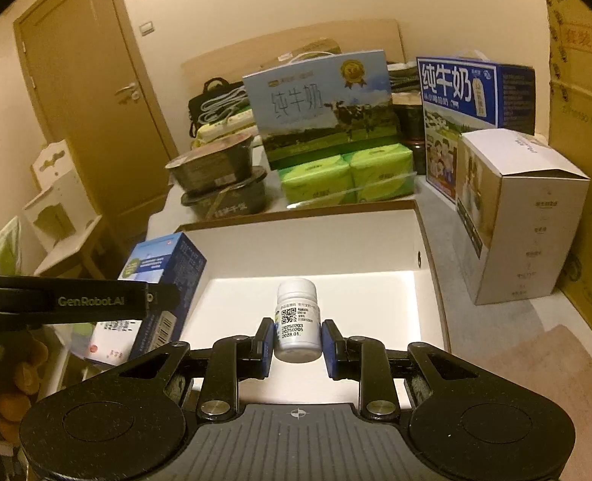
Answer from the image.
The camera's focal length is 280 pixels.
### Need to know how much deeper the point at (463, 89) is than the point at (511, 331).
~3.1 inches

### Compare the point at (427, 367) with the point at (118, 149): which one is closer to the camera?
the point at (427, 367)

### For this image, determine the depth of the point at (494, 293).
~11.3 inches

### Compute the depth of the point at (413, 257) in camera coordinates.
~14.2 inches

